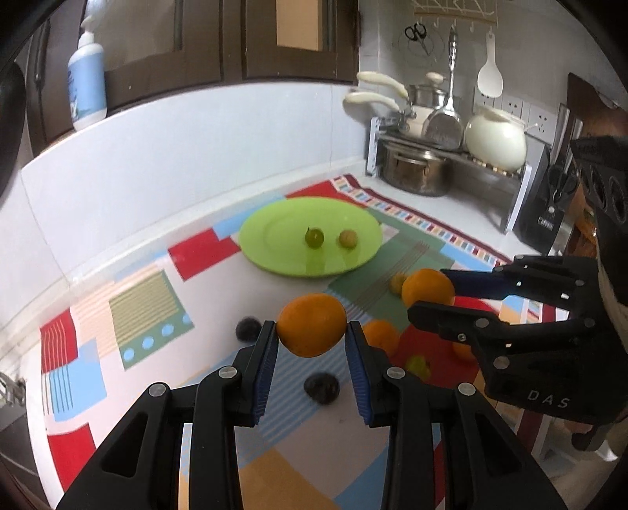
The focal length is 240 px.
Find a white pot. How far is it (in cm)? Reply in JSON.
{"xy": [493, 135], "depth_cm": 32.3}
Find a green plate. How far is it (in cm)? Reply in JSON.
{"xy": [271, 238], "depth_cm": 37.1}
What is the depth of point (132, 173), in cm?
25.6
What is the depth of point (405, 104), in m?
0.490
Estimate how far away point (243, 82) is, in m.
0.348
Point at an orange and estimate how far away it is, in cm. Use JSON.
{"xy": [313, 323], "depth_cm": 10.8}
